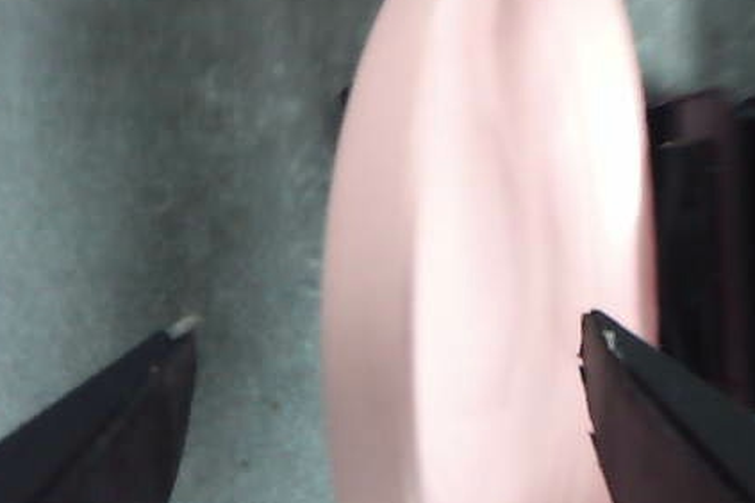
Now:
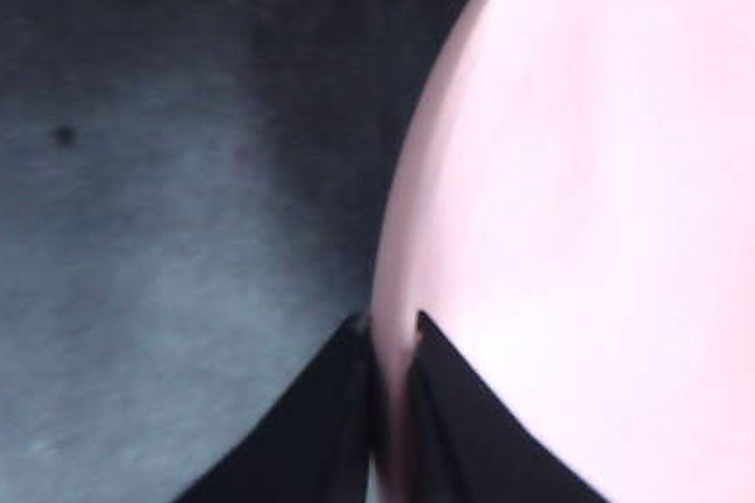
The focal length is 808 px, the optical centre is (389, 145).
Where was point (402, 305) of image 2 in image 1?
moved
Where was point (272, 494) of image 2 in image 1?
on the gripper
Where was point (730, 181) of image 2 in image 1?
out of view
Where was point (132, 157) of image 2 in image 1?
out of view
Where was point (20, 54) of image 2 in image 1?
out of view
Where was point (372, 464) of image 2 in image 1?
on the gripper
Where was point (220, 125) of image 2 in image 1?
out of view
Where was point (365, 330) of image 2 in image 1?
on the gripper
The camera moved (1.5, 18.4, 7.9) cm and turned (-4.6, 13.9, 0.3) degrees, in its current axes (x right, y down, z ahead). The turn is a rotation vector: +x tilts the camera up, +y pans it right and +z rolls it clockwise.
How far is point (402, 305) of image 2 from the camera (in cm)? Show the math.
Same point in image 1: it moved, so can't triangulate
Estimated depth ≈ 9.7 cm
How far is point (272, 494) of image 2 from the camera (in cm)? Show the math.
Same point in image 1: it moves with the camera, so can't triangulate
Estimated depth ≈ 7.7 cm
